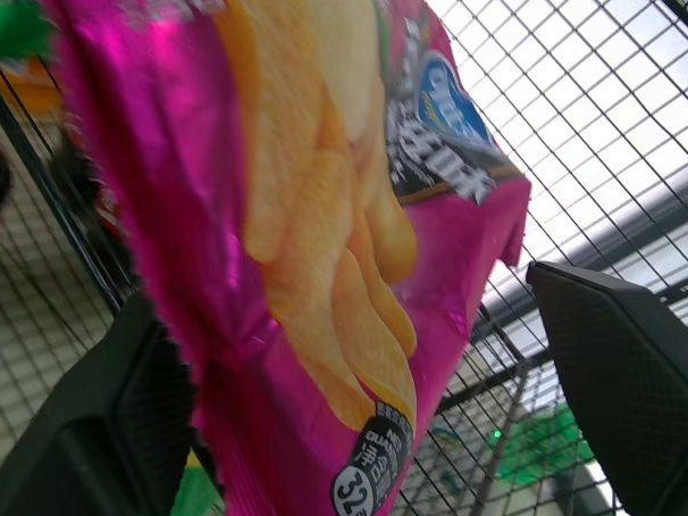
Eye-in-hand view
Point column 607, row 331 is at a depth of 75mm.
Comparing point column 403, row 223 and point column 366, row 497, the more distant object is point column 403, row 223.
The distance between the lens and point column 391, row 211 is 111mm.
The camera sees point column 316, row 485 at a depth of 69mm.
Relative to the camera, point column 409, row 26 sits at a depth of 153mm.
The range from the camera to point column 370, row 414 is 81mm.
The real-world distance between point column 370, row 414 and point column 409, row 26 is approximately 131mm.
